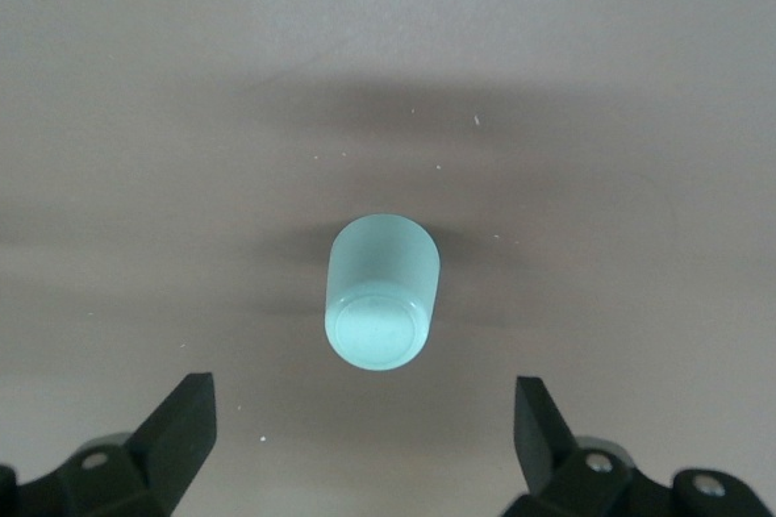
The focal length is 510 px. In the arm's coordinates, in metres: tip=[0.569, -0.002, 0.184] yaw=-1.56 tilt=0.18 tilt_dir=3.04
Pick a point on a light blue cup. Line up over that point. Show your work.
Light blue cup: at (384, 257)
Where the gripper would land: (390, 212)
Error right in the picture ≈ -0.002 m
Error up in the picture ≈ -0.011 m
Picture right, in the arm's axes = (cos(yaw), sin(yaw)) = (cos(-1.56), sin(-1.56)) = (0.011, -1.000)
Picture up, in the arm's axes = (-sin(yaw), cos(yaw)) = (1.000, 0.011)
Move = error right × picture right + error up × picture up = -0.002 × (0.011, -1.000) + (-0.011) × (1.000, 0.011) = (-0.011, 0.002) m
New position = tip + move = (0.569, -0.002) + (-0.011, 0.002) = (0.558, 0.000) m
Length of the move = √((-0.011)² + 0.002²) = 0.011 m
Lined up already (within 0.02 m)? 0.011 < 0.02, so yes
